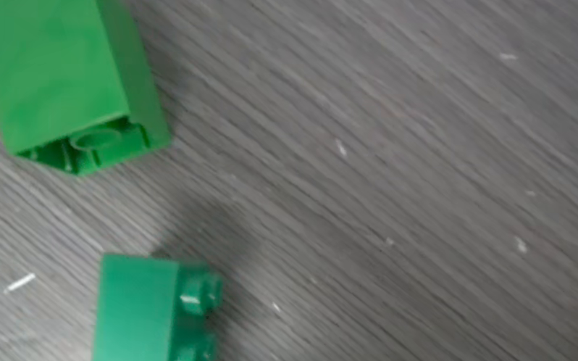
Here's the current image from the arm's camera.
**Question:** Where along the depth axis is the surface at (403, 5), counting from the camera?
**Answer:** 15.5 cm

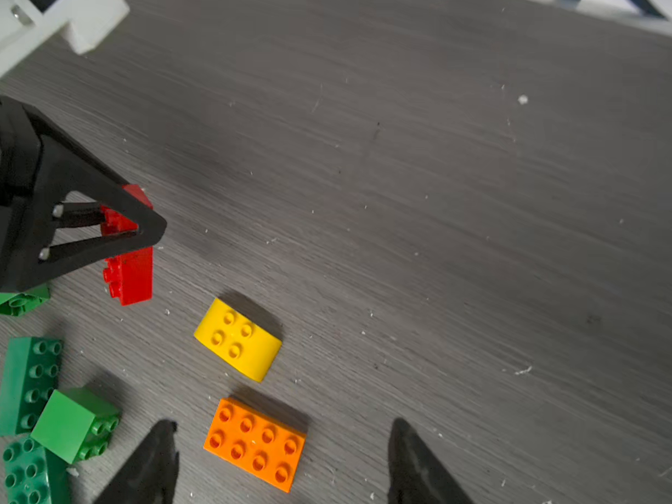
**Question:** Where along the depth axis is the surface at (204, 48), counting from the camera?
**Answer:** 37.3 cm

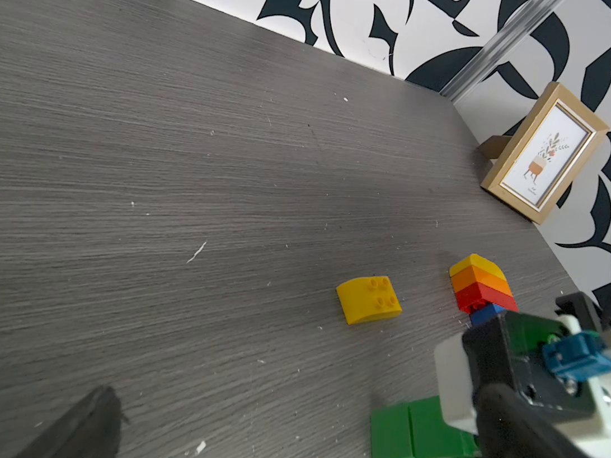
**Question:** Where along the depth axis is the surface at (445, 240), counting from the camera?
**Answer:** 50.7 cm

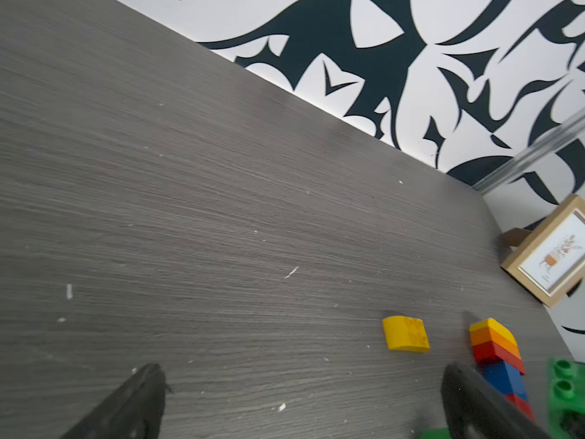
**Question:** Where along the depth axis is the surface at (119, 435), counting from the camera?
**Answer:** 7.6 cm

